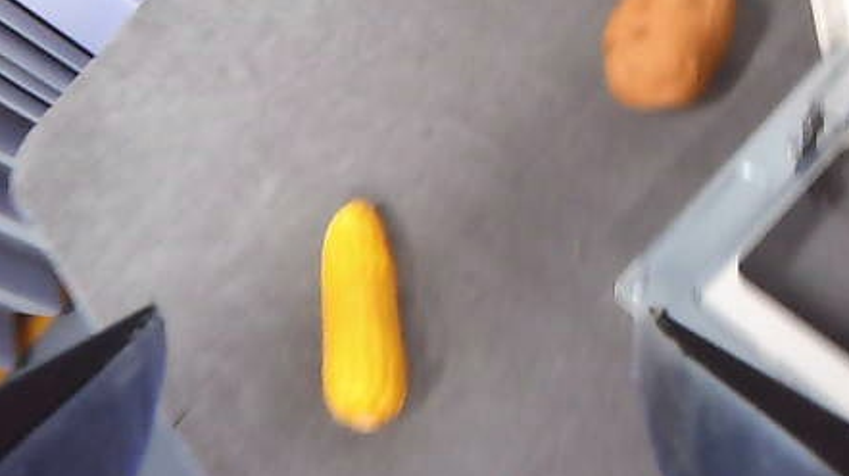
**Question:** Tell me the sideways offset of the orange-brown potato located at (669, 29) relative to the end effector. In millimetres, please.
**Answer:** Right 132mm.

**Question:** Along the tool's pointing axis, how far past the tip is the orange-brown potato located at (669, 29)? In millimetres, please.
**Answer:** 324mm.

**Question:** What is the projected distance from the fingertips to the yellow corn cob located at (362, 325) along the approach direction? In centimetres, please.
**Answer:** 29.6cm.

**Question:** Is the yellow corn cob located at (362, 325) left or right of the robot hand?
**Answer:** Left.

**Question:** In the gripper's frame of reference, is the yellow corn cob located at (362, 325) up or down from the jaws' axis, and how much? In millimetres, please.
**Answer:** Down 185mm.

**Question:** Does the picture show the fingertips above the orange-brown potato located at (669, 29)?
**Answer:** No.

